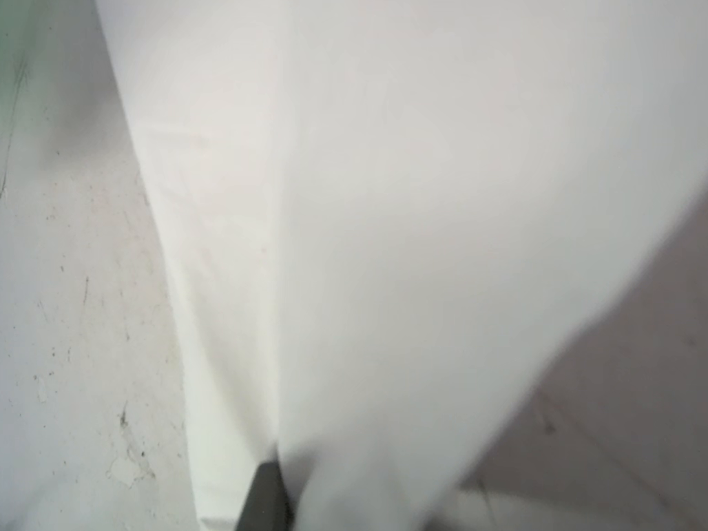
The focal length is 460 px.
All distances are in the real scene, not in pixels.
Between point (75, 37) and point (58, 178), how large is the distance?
52 mm

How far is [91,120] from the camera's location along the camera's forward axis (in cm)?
13.3

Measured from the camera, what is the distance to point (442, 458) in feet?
0.28

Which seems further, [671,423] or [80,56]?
[80,56]

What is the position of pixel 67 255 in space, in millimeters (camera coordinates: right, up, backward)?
(-111, 3, -166)

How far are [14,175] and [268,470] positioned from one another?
0.19 metres

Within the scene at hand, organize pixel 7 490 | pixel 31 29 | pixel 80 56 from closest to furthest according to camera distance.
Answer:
pixel 80 56, pixel 31 29, pixel 7 490

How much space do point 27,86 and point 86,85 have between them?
0.193 ft

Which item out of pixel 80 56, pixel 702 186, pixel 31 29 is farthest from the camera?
pixel 31 29

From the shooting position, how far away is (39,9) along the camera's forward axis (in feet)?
0.48

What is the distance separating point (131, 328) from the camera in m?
0.14

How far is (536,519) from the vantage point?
7.9cm

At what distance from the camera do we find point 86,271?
15.7 cm

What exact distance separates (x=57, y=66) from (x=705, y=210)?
0.18m

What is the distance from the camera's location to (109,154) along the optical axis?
0.13m

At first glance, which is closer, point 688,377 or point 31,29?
point 688,377

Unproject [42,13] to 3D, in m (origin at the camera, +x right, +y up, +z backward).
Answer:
(-0.110, 0.083, -0.144)

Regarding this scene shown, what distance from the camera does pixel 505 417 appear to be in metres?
0.08

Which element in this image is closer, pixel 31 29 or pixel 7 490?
pixel 31 29

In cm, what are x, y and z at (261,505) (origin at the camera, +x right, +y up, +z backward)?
(-1.6, -3.8, -8.1)

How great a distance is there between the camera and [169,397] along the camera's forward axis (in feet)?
0.45

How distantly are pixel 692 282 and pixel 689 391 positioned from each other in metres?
0.01
